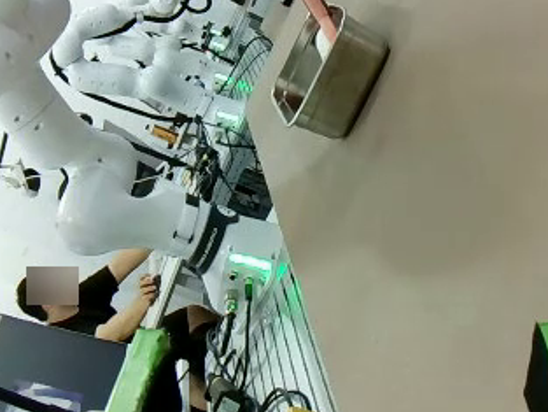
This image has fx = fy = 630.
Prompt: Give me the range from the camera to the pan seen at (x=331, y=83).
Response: 0.577 m

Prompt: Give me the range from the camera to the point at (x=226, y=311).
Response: 1.146 m

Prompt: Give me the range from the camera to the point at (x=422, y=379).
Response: 0.343 m

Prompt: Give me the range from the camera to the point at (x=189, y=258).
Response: 1.145 m

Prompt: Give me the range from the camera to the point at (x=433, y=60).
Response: 0.489 m

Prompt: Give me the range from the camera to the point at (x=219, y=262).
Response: 1.127 m

